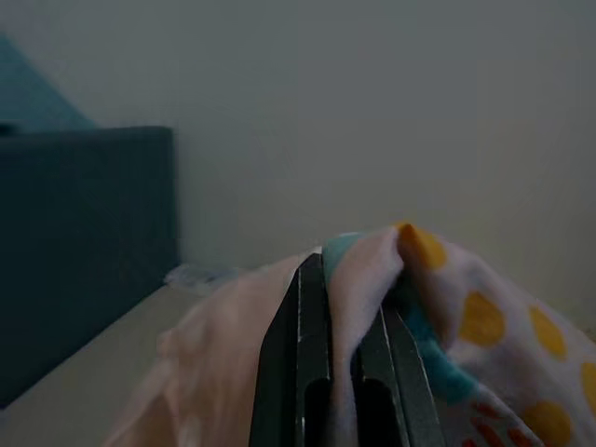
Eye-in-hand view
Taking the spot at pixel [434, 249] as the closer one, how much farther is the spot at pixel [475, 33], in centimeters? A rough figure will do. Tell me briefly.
About 73 centimeters.
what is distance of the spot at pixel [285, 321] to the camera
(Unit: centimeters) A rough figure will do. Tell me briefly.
Somewhere near 7 centimeters.
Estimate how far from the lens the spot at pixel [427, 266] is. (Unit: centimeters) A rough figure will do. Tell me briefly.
8 centimeters.
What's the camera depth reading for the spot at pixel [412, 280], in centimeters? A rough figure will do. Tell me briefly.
Looks like 8 centimeters.
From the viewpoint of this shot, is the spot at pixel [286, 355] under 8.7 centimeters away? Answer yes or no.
yes
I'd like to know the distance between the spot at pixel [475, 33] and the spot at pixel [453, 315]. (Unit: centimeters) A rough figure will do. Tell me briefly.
Roughly 91 centimeters.
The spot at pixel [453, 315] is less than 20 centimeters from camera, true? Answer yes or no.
yes
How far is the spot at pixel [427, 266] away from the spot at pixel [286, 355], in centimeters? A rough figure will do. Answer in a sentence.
They're about 4 centimeters apart.
